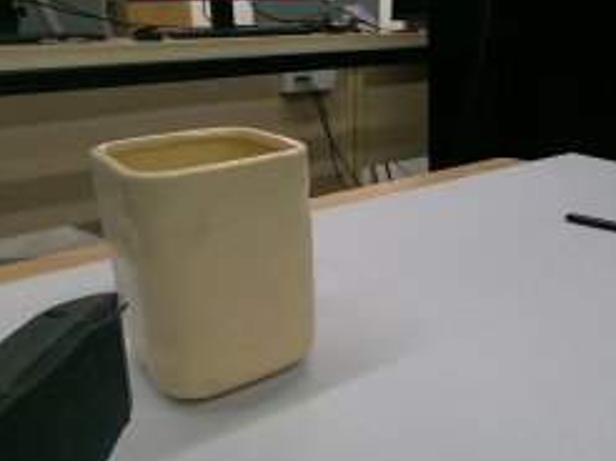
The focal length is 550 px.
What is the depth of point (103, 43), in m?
1.307
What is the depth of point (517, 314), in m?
0.322
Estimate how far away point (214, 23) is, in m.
1.817
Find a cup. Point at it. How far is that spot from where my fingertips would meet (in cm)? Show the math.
Where the fingertips would meet: pixel (375, 313), depth: about 11.4 cm
Cup: pixel (201, 189), depth: about 21.0 cm
Ahead = object depth - fingertip depth = 21.0 - 11.4 = 9.6 cm
Right of the fingertips: about -5.9 cm
Down from the fingertips: about -4.2 cm
Total distance = sqrt(ahead^2 + right^2 + down^2) = sqrt(9.6^2 + (-5.9)^2 + (-4.2)^2) = 12.0 cm
